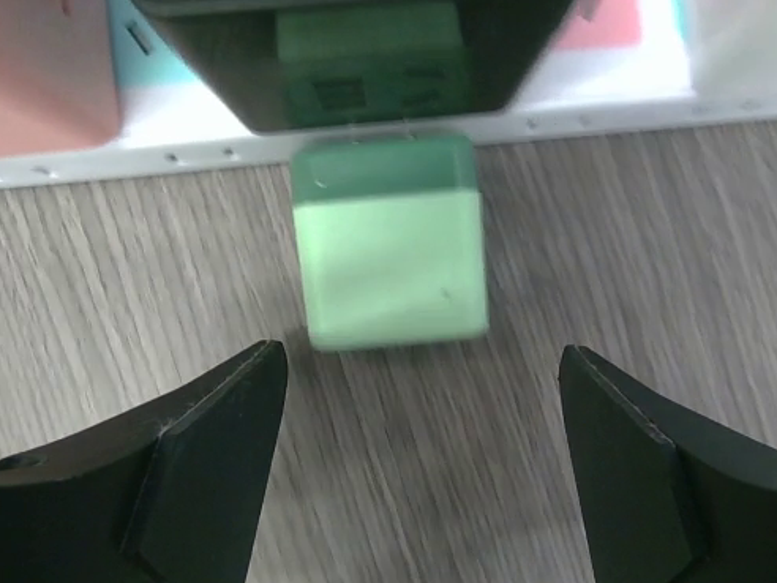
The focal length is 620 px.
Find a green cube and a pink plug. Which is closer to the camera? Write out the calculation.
Green cube: pixel (390, 242), depth ≈ 13.2 cm
Pink plug: pixel (10, 19), depth ≈ 9.2 cm
Comparison: 9.2 < 13.2
Closer to the camera: pink plug
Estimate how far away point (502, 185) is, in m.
0.162
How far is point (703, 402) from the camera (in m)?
0.164
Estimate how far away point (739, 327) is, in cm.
16.5
